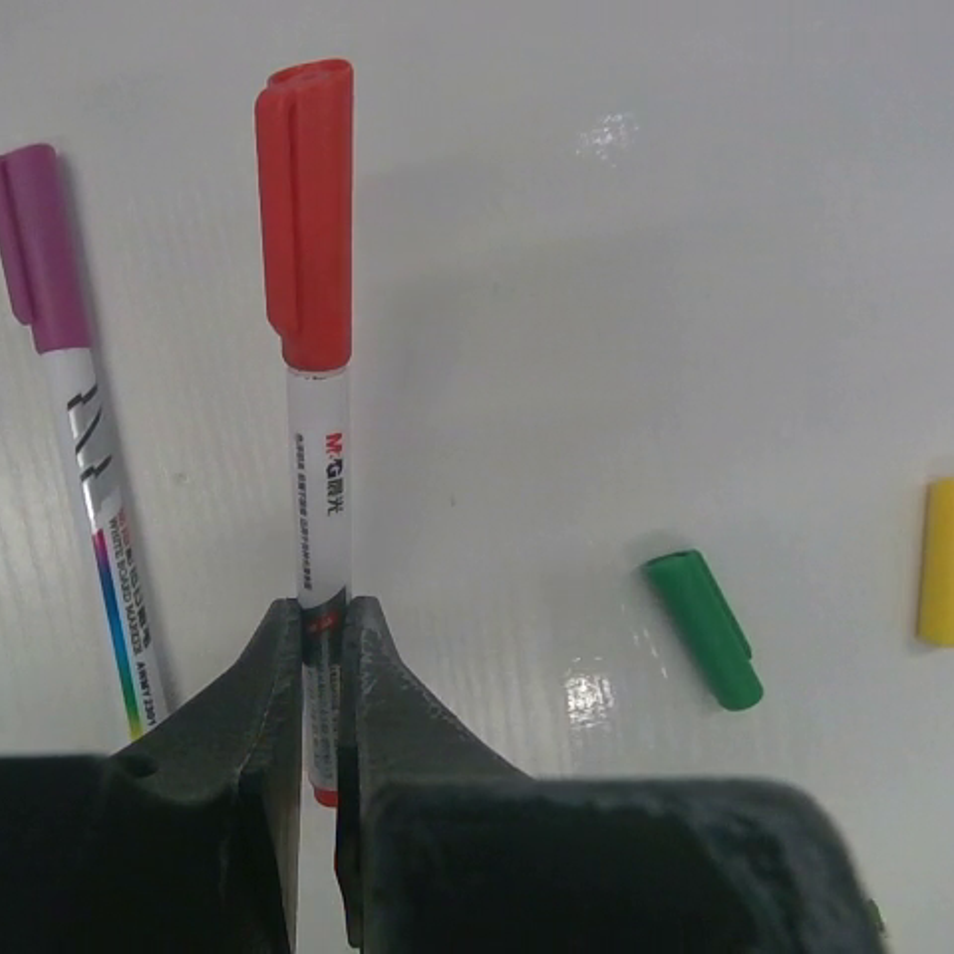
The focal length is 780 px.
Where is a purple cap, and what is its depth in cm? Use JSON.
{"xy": [24, 177], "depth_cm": 15.0}
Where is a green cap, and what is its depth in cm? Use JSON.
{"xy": [682, 581], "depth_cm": 17.7}
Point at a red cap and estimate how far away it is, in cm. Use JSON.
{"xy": [307, 100], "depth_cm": 9.6}
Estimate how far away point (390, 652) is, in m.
0.11
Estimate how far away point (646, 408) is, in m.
0.18
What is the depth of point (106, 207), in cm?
16.2
